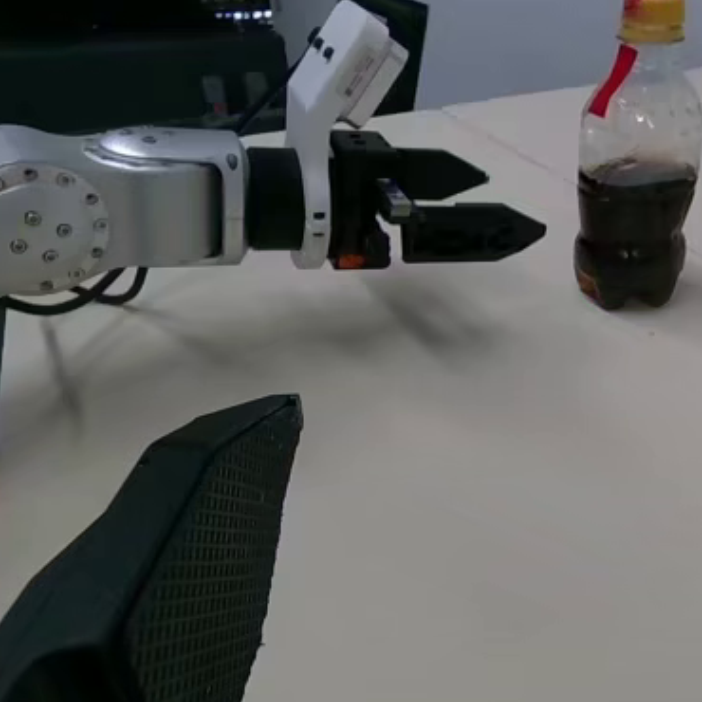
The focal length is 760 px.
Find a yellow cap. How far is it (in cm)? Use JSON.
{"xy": [653, 14], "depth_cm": 35.6}
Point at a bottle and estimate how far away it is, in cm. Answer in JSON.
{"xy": [642, 122], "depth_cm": 37.3}
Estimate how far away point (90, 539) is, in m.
0.065
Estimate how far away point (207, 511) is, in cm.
7.1
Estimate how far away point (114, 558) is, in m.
0.062
